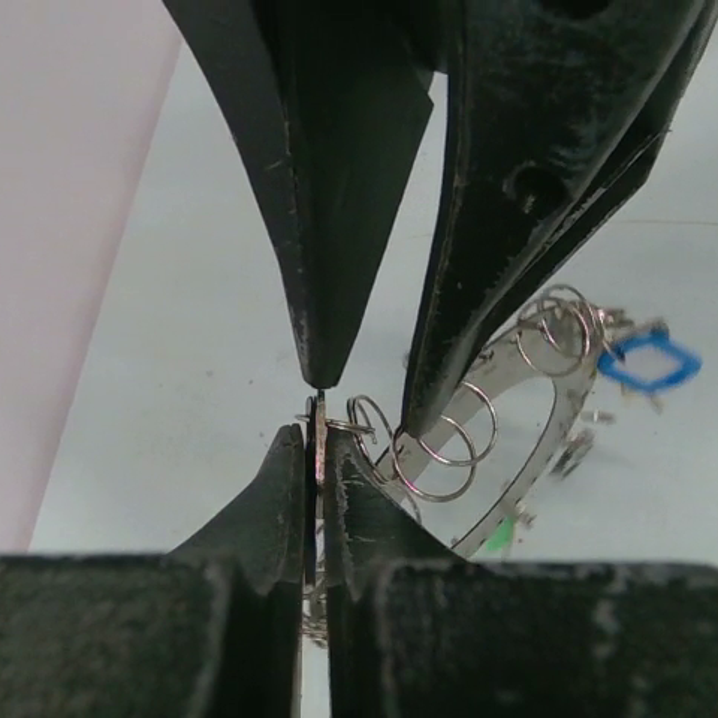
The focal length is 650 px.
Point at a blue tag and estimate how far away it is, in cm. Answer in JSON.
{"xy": [654, 340], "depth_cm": 35.2}
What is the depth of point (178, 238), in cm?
63.6
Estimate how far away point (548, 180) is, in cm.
8.5
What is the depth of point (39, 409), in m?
0.669
